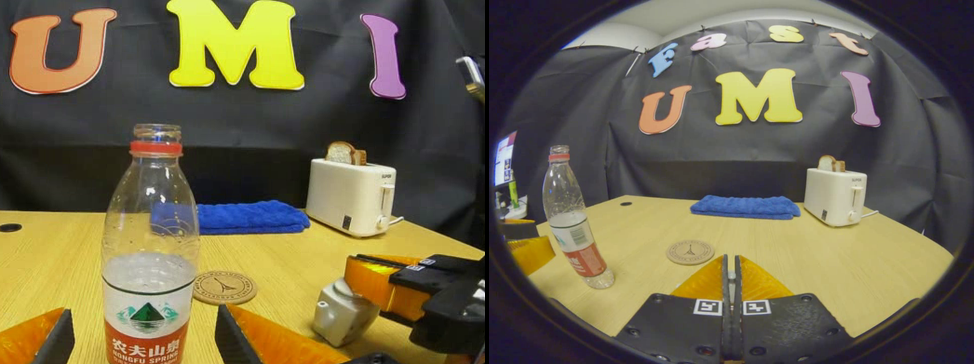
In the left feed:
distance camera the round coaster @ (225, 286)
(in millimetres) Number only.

348

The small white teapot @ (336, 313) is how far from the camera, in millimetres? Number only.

241

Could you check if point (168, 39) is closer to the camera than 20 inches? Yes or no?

no

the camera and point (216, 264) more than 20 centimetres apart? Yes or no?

yes

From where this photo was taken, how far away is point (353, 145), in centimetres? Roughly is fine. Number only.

77

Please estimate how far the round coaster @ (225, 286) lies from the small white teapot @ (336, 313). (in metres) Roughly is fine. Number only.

0.16

